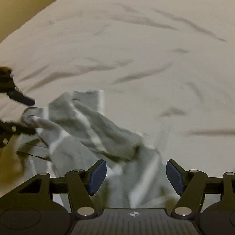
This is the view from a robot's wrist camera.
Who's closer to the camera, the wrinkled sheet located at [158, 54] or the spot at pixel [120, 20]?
I'd say the wrinkled sheet located at [158, 54].
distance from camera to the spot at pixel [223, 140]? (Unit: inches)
That's 8.3in.
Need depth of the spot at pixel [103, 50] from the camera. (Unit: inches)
14.7in from the camera.
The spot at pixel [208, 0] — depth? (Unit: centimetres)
Somewhere near 47.2cm.
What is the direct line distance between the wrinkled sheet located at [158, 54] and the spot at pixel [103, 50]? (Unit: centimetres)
Roughly 13.0cm.
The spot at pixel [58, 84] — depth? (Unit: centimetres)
Roughly 33.9cm.
